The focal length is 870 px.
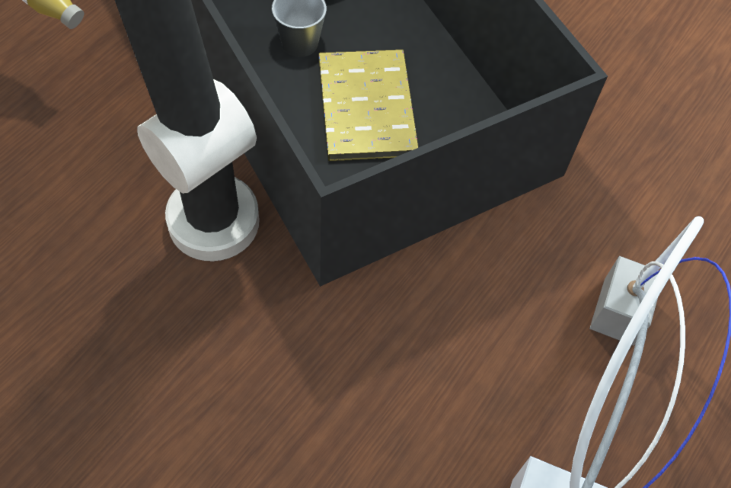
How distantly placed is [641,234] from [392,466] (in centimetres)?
49.0

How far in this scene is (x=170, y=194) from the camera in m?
1.224

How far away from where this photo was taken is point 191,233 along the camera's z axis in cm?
115.5

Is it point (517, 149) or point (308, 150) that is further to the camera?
point (308, 150)

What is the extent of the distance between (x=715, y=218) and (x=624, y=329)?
260mm

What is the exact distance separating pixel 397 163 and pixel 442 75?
39.9 cm

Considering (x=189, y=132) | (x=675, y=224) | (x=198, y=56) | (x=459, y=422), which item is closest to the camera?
(x=198, y=56)

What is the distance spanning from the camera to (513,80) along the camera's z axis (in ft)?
4.180

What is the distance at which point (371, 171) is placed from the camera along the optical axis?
995mm

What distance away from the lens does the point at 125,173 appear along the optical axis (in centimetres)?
123.8

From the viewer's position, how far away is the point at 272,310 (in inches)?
45.04

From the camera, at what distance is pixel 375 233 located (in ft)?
3.670

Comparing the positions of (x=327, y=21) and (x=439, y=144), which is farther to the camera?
(x=327, y=21)

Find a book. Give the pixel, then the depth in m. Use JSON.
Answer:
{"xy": [366, 105], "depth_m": 1.295}

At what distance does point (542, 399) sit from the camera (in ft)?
3.616

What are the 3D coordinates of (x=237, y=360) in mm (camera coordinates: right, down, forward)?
(-163, 148, 1107)

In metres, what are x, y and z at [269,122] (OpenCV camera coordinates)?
(-0.116, -0.147, 1.053)

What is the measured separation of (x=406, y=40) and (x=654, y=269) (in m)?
0.558
